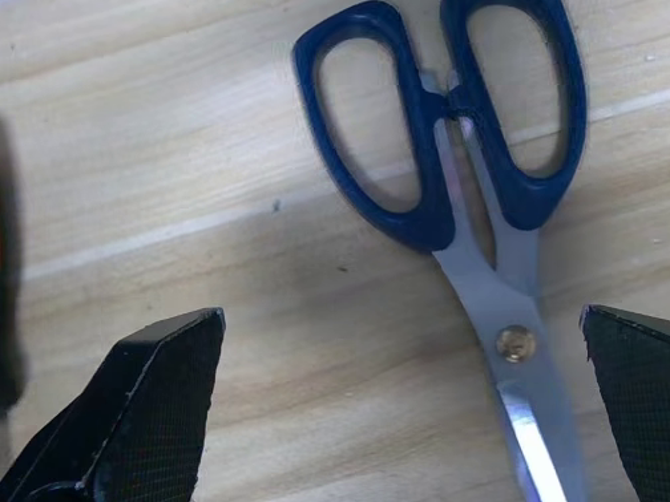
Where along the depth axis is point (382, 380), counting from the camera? Around 5.8 in
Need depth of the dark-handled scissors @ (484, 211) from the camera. Around 6.0 in
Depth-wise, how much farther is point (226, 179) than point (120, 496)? Around 4.1 in
